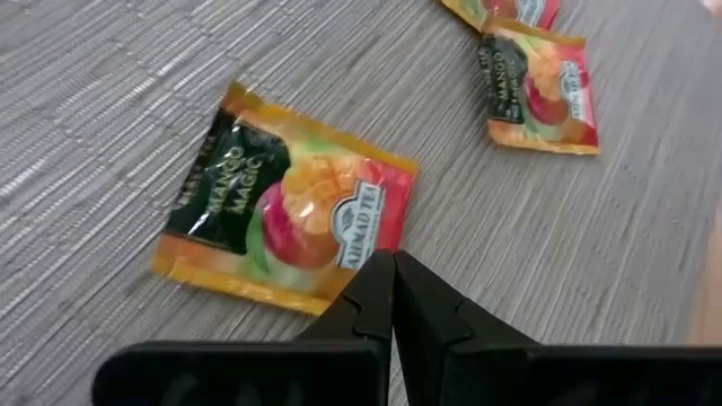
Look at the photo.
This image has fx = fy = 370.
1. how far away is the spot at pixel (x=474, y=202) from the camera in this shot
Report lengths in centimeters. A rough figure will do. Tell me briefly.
Somewhere near 15 centimeters.
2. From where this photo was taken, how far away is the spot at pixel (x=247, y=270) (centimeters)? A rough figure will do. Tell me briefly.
Estimated at 11 centimeters.
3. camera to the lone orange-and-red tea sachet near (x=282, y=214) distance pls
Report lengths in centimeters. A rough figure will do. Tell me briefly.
I'd estimate 12 centimeters.
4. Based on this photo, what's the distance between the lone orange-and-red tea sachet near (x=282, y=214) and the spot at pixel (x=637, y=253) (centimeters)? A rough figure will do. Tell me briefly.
Close to 18 centimeters.
